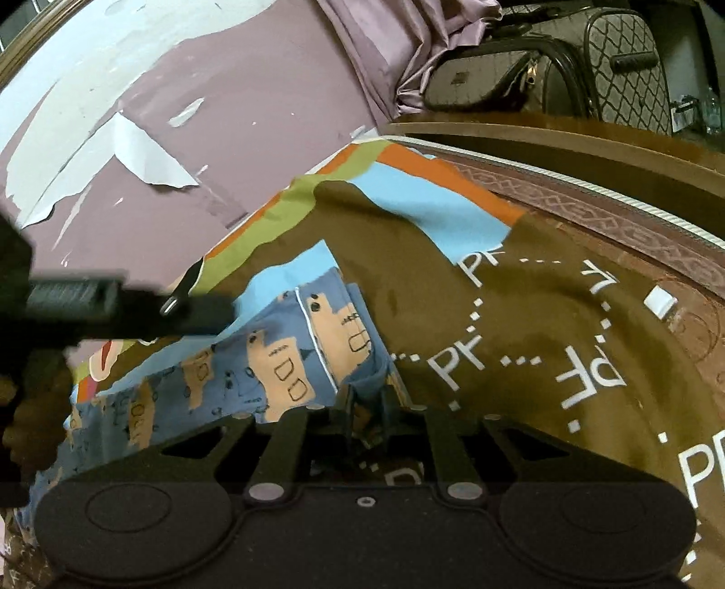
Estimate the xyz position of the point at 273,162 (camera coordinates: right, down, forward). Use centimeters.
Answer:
(-14.9, -23.8, 50.1)

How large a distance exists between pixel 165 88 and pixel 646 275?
598 mm

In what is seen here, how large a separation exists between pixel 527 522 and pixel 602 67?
0.42 m

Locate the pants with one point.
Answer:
[290, 363]

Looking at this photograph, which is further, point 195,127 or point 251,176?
point 251,176

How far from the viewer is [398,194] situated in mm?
263

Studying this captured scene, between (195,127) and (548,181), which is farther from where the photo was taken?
(195,127)

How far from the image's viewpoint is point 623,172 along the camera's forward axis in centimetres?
19.5

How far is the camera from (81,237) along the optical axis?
401mm

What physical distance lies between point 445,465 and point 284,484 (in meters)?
0.03

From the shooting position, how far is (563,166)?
24.8 centimetres

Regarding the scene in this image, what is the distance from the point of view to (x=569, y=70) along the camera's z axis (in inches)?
9.73

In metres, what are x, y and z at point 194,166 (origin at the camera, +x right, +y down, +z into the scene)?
(-0.265, -0.223, 0.447)

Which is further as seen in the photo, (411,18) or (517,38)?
(411,18)

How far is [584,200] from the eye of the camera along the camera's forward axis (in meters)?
0.20

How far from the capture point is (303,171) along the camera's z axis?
0.53 metres

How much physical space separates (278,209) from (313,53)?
291mm

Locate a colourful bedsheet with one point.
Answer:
(476, 290)

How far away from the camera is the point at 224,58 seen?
385 millimetres
